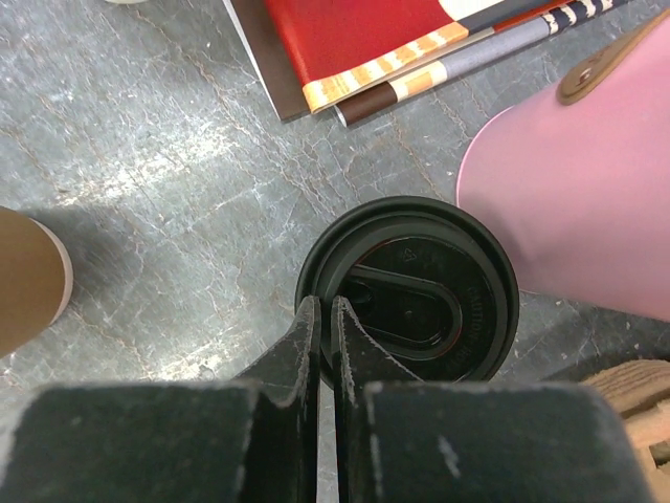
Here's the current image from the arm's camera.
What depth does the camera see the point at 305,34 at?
20 cm.
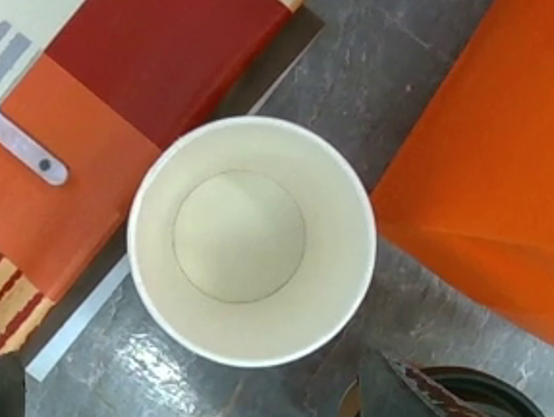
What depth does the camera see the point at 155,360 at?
38 cm.
